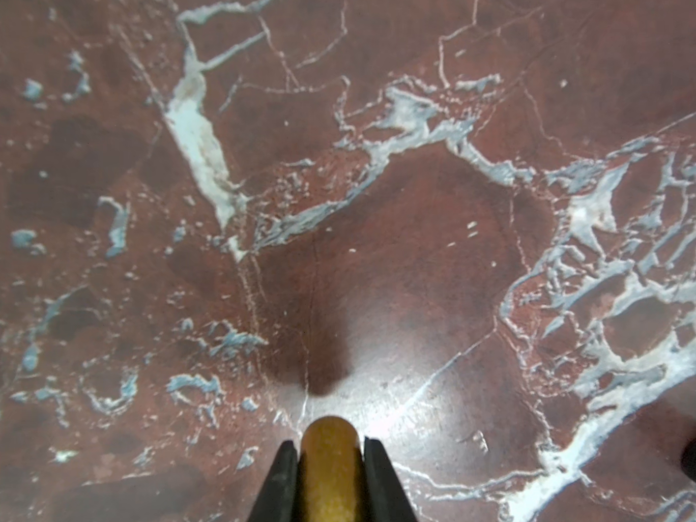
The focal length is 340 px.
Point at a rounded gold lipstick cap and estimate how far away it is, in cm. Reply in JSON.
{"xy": [328, 485], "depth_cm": 7.7}
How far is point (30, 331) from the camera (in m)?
0.103
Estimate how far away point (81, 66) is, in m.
0.090
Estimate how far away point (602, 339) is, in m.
0.120
